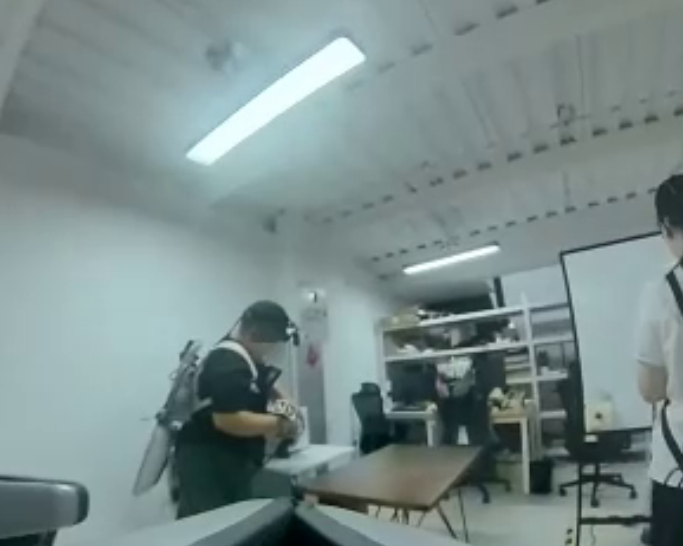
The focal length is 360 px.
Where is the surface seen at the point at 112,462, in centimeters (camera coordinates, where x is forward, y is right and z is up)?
(202.6, -162.5, -135.0)

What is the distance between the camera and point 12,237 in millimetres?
1813

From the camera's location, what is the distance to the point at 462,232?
17.571ft

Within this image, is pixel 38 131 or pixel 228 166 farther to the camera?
pixel 228 166

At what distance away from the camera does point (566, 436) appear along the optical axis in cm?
298.7

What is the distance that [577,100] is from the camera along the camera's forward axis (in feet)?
8.679

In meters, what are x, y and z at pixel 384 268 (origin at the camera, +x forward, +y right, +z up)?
(6.081, 0.722, 0.085)

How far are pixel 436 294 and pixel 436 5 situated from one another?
5426mm

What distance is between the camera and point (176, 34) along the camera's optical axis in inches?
71.02

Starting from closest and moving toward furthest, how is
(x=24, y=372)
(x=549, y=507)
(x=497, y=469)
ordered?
(x=24, y=372) → (x=549, y=507) → (x=497, y=469)

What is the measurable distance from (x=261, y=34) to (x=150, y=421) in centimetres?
283.7

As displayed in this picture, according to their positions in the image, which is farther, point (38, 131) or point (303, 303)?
point (303, 303)

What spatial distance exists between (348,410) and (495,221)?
3330 mm

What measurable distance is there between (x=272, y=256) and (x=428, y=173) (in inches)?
76.80

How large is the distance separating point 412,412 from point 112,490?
12.441ft

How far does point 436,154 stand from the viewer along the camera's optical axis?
3.389m

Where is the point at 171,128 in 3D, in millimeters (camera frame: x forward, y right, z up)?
(2574, -1325, 1180)

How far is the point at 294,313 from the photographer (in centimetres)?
387.0

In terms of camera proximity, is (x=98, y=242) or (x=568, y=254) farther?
(x=98, y=242)

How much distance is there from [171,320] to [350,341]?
2.605 m

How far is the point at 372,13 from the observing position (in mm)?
1902

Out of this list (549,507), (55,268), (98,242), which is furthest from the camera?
(549,507)

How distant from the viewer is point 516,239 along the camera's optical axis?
5.247 metres
